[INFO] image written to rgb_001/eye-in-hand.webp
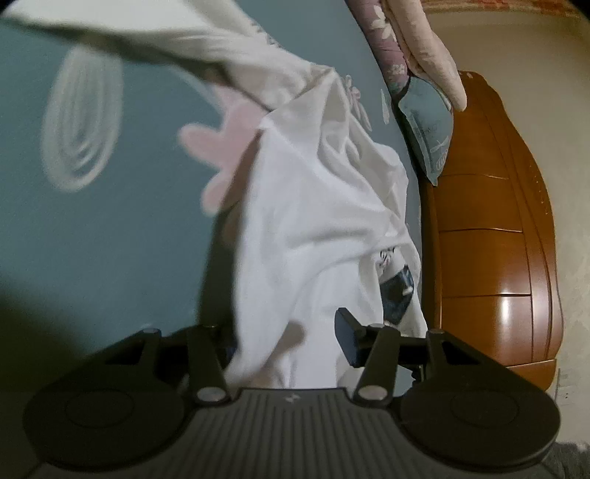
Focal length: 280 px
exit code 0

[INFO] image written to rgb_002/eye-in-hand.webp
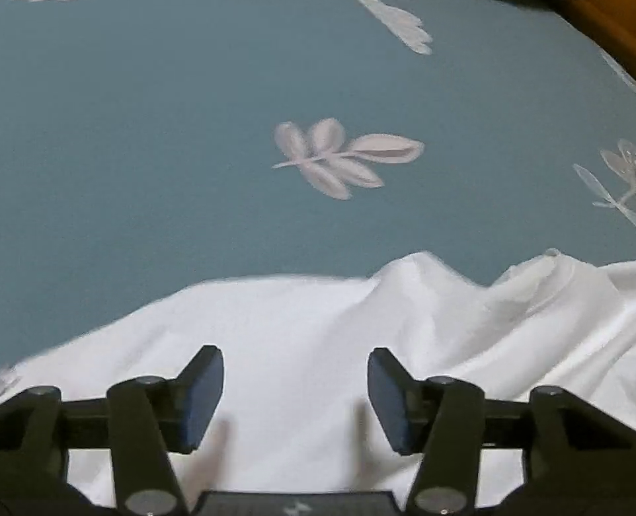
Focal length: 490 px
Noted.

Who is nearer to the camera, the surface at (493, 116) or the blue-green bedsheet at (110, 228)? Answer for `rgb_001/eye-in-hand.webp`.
The blue-green bedsheet at (110, 228).
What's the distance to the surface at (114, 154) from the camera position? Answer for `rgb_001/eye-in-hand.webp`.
Approx. 8.0 cm.
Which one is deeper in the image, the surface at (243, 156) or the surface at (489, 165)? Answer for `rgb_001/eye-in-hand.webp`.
The surface at (489, 165).
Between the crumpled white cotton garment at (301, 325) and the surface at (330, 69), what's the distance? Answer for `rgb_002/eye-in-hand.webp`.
Approx. 26.4 cm.
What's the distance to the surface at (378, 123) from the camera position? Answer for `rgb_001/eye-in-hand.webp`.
Approx. 50.4 cm.
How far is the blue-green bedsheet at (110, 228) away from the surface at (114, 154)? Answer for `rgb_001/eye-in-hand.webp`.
Approx. 2.7 cm.
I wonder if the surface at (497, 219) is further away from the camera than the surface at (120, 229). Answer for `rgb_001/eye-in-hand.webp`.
Yes.
